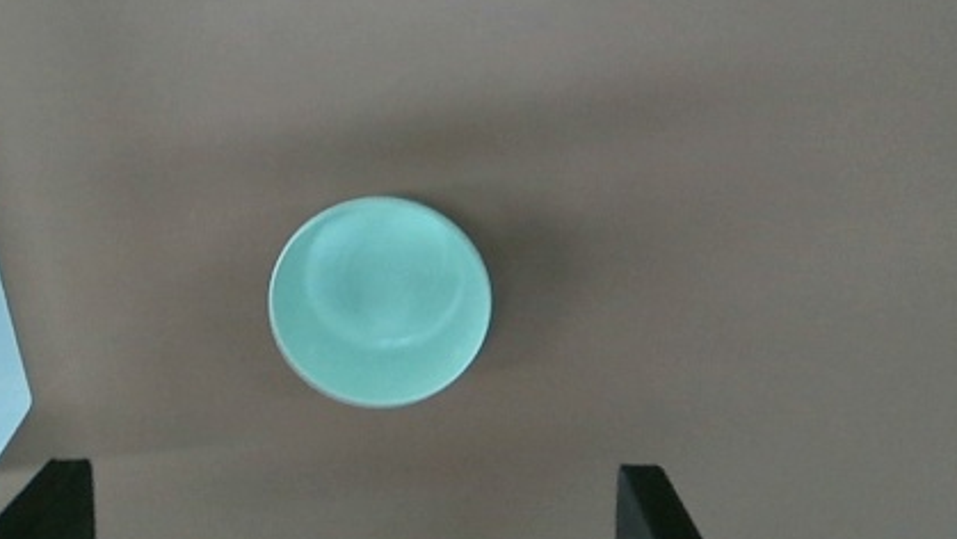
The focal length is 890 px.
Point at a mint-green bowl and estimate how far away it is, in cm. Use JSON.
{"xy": [380, 284], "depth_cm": 52.2}
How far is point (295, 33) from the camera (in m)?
0.489
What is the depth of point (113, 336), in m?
0.534
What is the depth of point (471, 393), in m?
0.536
